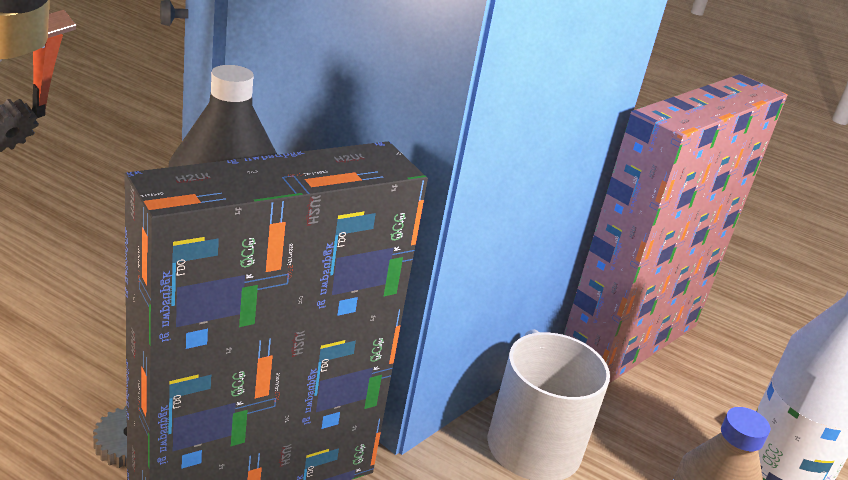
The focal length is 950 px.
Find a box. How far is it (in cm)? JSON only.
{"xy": [670, 217], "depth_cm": 85.6}
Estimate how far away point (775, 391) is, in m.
0.742
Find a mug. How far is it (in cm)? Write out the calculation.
Pixel: (541, 418)
Endpoints: (499, 391), (594, 423)
Span in the image = sqrt((594 - 499)^2 + (423 - 391)^2) = 100 px
Physical span: about 8.4 cm
Distance from the camera = focal length * physical span / span in the image = 950 * 8.4 / 100 = 79.8 cm
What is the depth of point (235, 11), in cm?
78.4
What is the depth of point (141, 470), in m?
0.687
